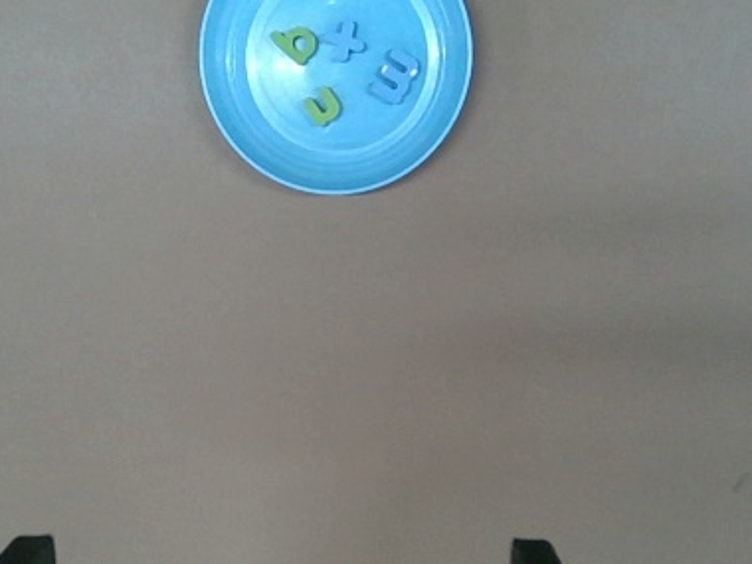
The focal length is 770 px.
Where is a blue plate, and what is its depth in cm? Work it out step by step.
Pixel: (335, 26)
Endpoints: (200, 52), (471, 52)
Size in the image = 471 - 200 = 271 px
True size: about 19.8 cm
Depth = focal length * true size / size in the image = 770 * 19.8 / 271 = 56.3 cm
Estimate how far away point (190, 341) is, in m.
0.630
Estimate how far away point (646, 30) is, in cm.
56.5
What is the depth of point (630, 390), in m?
0.623
